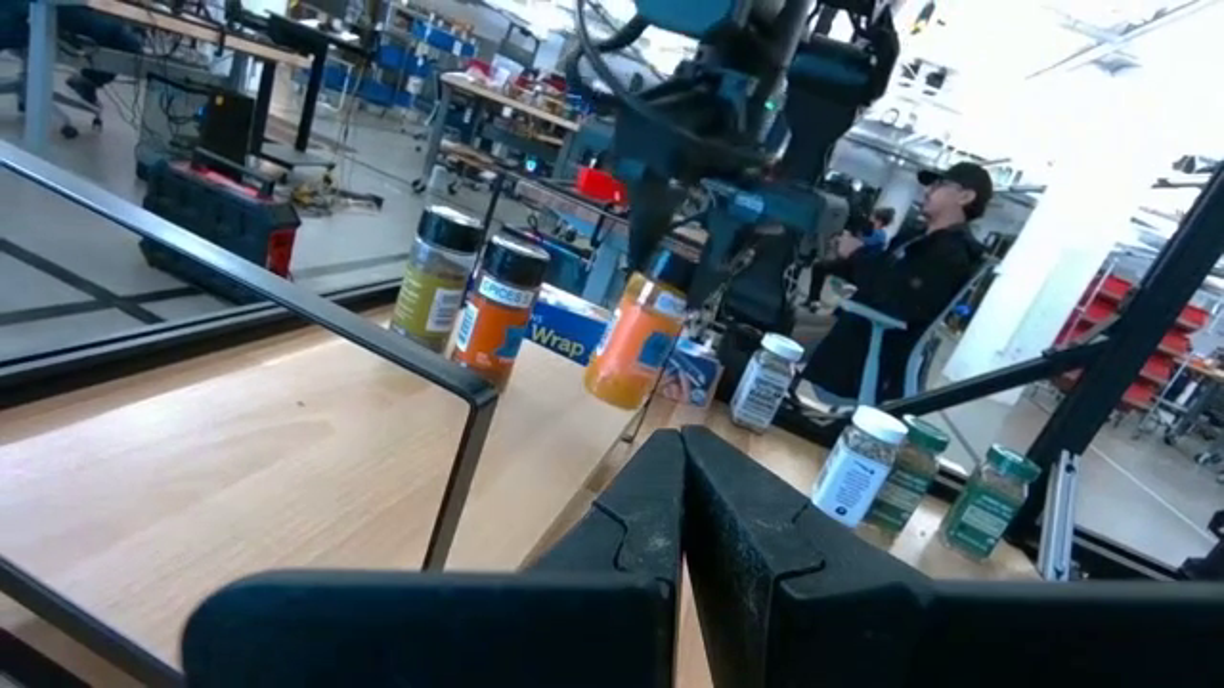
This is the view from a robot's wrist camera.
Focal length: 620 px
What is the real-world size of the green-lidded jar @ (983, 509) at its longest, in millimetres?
About 111 mm, I think.
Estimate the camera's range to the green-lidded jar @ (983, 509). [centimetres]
The depth is 59.5 cm.
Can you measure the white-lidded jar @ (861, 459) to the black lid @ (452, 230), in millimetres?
Best guess: 381 mm.
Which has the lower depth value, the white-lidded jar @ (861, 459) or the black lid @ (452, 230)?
The nearer one is the black lid.
